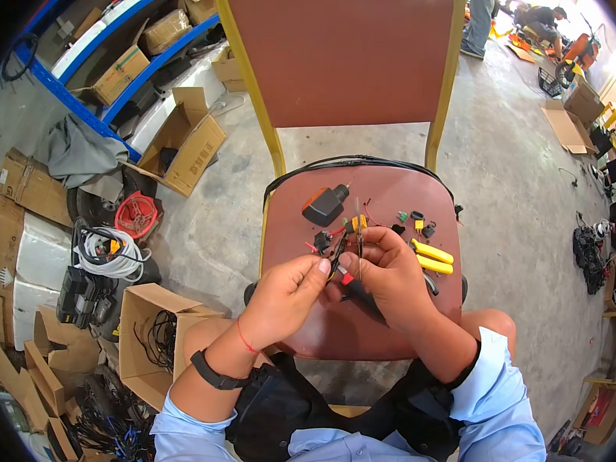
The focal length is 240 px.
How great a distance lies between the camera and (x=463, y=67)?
41.69 inches

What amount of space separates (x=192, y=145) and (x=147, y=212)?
0.447 meters

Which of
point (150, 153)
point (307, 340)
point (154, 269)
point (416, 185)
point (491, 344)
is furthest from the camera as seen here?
point (150, 153)

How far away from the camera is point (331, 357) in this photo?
380 mm

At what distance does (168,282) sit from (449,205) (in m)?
1.143

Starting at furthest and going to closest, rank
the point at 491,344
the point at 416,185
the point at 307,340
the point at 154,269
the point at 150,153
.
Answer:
the point at 150,153
the point at 154,269
the point at 416,185
the point at 307,340
the point at 491,344

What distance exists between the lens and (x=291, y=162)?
39.63 inches

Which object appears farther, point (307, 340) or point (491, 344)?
point (307, 340)

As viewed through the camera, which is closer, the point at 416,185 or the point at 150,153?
the point at 416,185

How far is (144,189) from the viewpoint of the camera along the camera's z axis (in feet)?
3.452

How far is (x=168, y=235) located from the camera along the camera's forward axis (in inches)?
41.48

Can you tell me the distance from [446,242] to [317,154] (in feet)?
2.393

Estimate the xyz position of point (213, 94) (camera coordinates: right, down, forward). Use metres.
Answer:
(-0.618, -0.885, 1.261)

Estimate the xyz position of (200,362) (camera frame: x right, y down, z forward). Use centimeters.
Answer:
(-13.6, 16.3, 24.0)

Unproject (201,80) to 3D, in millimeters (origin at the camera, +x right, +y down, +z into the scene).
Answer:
(-631, -878, 1076)

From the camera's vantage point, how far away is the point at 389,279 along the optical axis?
0.240 meters

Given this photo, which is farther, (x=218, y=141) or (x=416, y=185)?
(x=218, y=141)

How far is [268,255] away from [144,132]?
3.599 ft

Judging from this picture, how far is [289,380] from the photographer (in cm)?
39.1

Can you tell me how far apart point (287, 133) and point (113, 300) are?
1.105 m

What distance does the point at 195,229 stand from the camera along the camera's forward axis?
1022mm

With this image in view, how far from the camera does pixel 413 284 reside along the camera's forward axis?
0.767 feet

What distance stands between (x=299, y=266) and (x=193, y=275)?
2.870 feet
